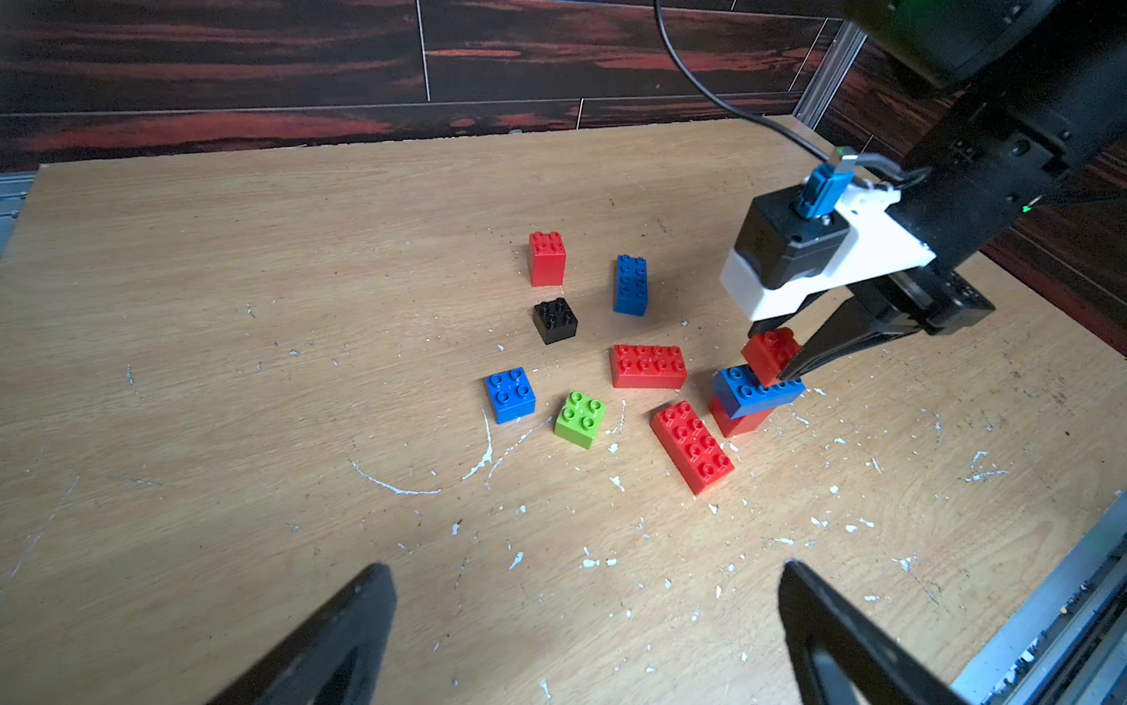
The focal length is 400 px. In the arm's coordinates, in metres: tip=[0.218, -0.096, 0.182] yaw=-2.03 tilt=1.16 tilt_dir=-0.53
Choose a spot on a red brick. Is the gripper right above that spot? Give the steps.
Red brick: at (738, 422)
Going straight down, the gripper lands at: (527, 651)
Error right in the picture ≈ 0.158 m
Error up in the picture ≈ 0.143 m
Picture right, in the arm's axes = (cos(yaw), sin(yaw)) = (cos(-2.03), sin(-2.03)) = (-0.443, -0.896)
Picture up, in the arm's axes = (-sin(yaw), cos(yaw)) = (0.896, -0.443)
Move = error right * picture right + error up * picture up = 0.158 * (-0.443, -0.896) + 0.143 * (0.896, -0.443) = (0.058, -0.205) m
Goal = tip + move = (0.218, -0.096) + (0.058, -0.205) = (0.276, -0.301) m
Length of the move = sqrt(0.058^2 + (-0.205)^2) = 0.213 m
Lined up (within 0.02 m)? 0.213 >= 0.02, so no
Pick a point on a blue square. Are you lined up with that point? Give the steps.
Blue square: at (509, 394)
Going straight down, the gripper lands at: (527, 651)
Error right in the picture ≈ -0.027 m
Error up in the picture ≈ 0.153 m
Picture right, in the arm's axes = (cos(yaw), sin(yaw)) = (cos(-2.03), sin(-2.03)) = (-0.443, -0.896)
Picture up, in the arm's axes = (-sin(yaw), cos(yaw)) = (0.896, -0.443)
Move = error right * picture right + error up * picture up = -0.027 * (-0.443, -0.896) + 0.153 * (0.896, -0.443) = (0.149, -0.044) m
Goal = tip + move = (0.218, -0.096) + (0.149, -0.044) = (0.367, -0.140) m
Length of the move = sqrt(0.149^2 + (-0.044)^2) = 0.155 m
Lined up (within 0.02 m)? 0.155 >= 0.02, so no
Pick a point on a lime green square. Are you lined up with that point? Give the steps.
Lime green square: at (580, 419)
Going straight down, the gripper lands at: (527, 651)
Error right in the picture ≈ 0.030 m
Error up in the picture ≈ 0.139 m
Picture right, in the arm's axes = (cos(yaw), sin(yaw)) = (cos(-2.03), sin(-2.03)) = (-0.443, -0.896)
Picture up, in the arm's axes = (-sin(yaw), cos(yaw)) = (0.896, -0.443)
Move = error right * picture right + error up * picture up = 0.030 * (-0.443, -0.896) + 0.139 * (0.896, -0.443) = (0.111, -0.088) m
Goal = tip + move = (0.218, -0.096) + (0.111, -0.088) = (0.329, -0.184) m
Length of the move = sqrt(0.111^2 + (-0.088)^2) = 0.142 m
Lined up (within 0.02 m)? 0.142 >= 0.02, so no
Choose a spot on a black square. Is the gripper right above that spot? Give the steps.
Black square: at (555, 319)
Going straight down, the gripper lands at: (527, 651)
Error right in the picture ≈ 0.006 m
Error up in the picture ≈ 0.229 m
Picture right, in the arm's axes = (cos(yaw), sin(yaw)) = (cos(-2.03), sin(-2.03)) = (-0.443, -0.896)
Picture up, in the arm's axes = (-sin(yaw), cos(yaw)) = (0.896, -0.443)
Move = error right * picture right + error up * picture up = 0.006 * (-0.443, -0.896) + 0.229 * (0.896, -0.443) = (0.203, -0.107) m
Goal = tip + move = (0.218, -0.096) + (0.203, -0.107) = (0.421, -0.203) m
Length of the move = sqrt(0.203^2 + (-0.107)^2) = 0.229 m
Lined up (within 0.02 m)? 0.229 >= 0.02, so no
